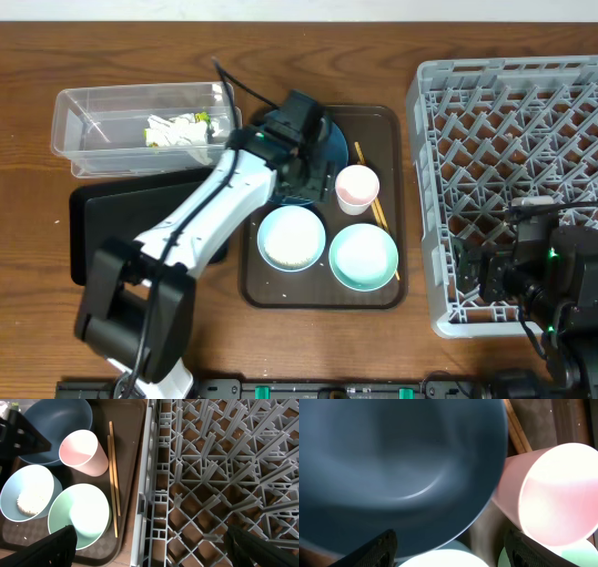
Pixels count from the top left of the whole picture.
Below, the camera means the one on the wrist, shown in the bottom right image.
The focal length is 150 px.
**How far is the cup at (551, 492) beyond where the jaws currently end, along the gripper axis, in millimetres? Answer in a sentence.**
The forward offset of the cup at (551, 492) from the gripper's fingertips along the gripper's axis is 53 millimetres.

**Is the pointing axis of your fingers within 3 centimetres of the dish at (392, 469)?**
No.

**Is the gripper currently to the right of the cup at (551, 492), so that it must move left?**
No.

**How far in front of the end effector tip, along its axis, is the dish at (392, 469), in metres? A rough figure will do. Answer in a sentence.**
The fingertips would come level with the dish at (392, 469) after a forward move of 0.08 metres.

